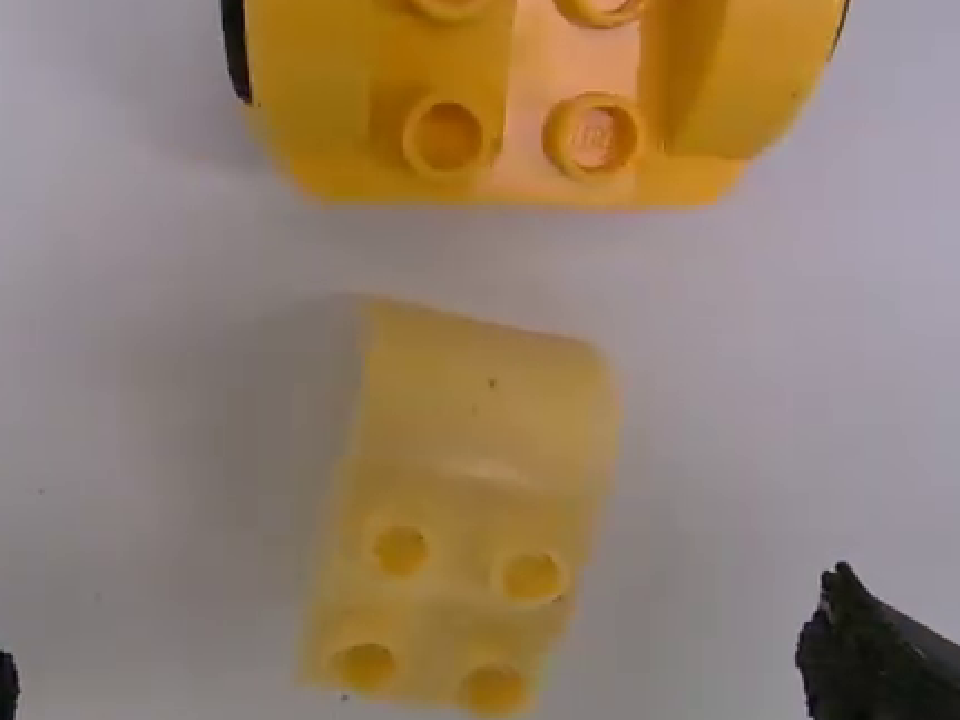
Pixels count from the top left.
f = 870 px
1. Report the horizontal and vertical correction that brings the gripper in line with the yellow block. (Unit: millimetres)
9 millimeters to the right and 11 millimeters up.
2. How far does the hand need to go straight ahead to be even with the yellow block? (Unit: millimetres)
10 millimeters.
